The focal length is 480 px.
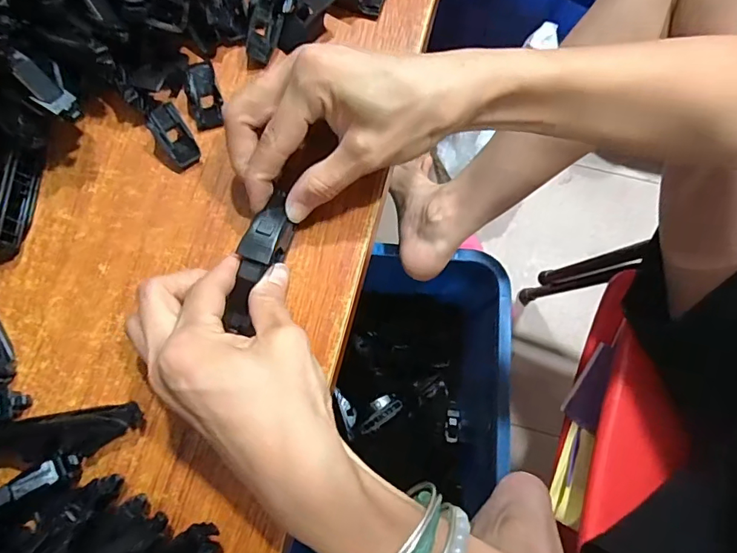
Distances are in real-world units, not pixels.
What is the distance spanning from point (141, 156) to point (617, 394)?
438mm

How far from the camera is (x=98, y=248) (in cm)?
26.3

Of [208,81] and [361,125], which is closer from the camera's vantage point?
[361,125]

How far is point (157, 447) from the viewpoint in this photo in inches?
9.44

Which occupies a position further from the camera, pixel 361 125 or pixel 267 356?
pixel 361 125

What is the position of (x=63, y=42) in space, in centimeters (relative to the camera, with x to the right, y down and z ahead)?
(-16.0, -12.2, 24.9)

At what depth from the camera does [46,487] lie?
0.222 m

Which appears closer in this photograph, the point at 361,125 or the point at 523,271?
the point at 361,125

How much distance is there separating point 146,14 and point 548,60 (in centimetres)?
21.2

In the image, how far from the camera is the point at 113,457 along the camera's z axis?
239 millimetres

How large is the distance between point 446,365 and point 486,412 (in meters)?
0.091

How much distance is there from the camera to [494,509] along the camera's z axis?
0.448 m

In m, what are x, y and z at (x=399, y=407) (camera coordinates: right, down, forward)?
(0.046, 0.197, 0.715)

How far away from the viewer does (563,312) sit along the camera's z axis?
835mm

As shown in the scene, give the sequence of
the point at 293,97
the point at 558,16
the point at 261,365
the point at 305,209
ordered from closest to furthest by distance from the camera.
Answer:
the point at 261,365, the point at 293,97, the point at 305,209, the point at 558,16

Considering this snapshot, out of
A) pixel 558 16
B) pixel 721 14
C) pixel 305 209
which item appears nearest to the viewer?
pixel 305 209

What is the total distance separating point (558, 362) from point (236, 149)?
0.741 meters

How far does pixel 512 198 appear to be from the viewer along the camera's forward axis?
0.458 metres

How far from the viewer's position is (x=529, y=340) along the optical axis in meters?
0.842

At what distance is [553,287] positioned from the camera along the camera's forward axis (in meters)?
0.753

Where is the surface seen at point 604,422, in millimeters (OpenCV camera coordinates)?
(218, 135, 440)

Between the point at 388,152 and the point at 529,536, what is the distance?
0.360 meters

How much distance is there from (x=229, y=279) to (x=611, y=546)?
1.118 ft
